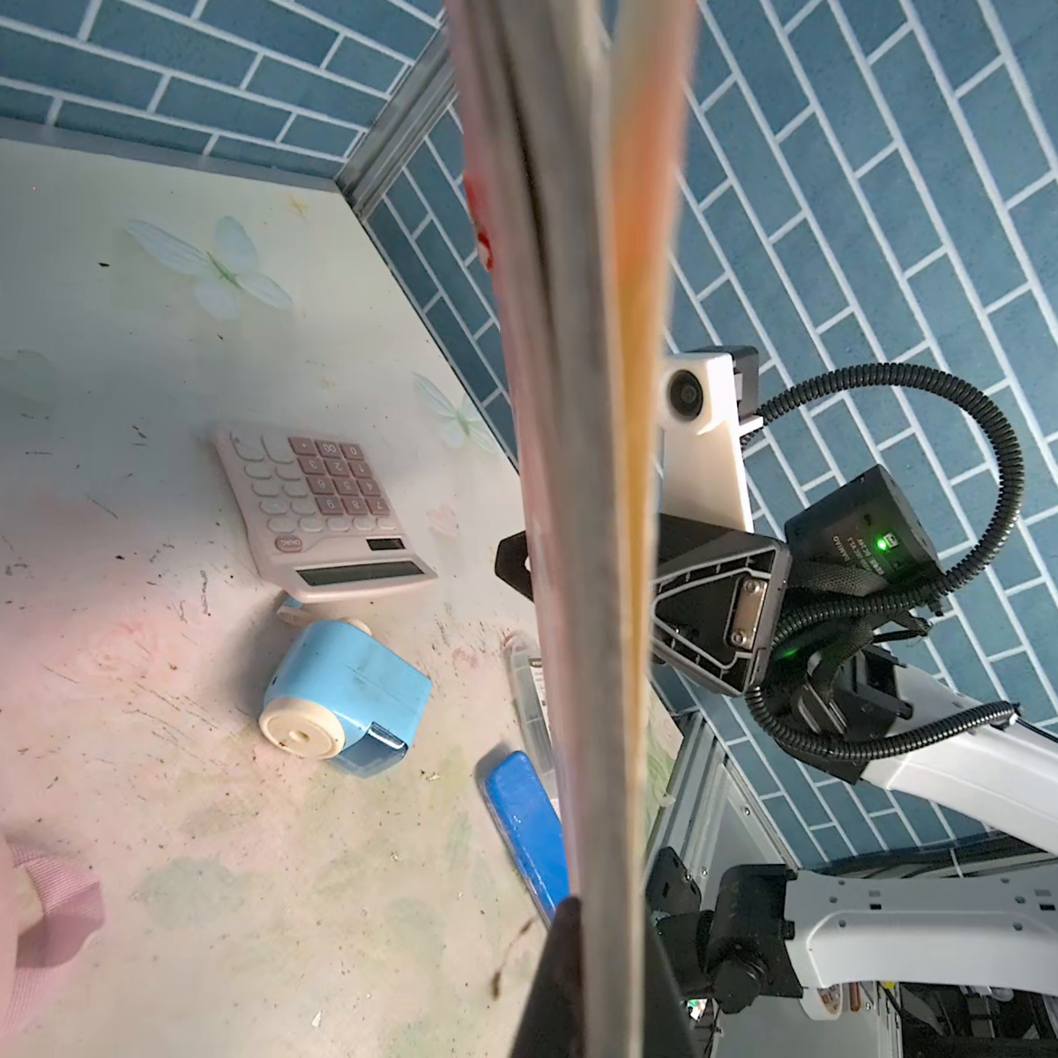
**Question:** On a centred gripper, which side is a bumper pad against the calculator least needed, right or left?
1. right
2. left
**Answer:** 1

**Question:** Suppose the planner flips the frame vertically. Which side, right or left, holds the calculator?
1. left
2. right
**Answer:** 1

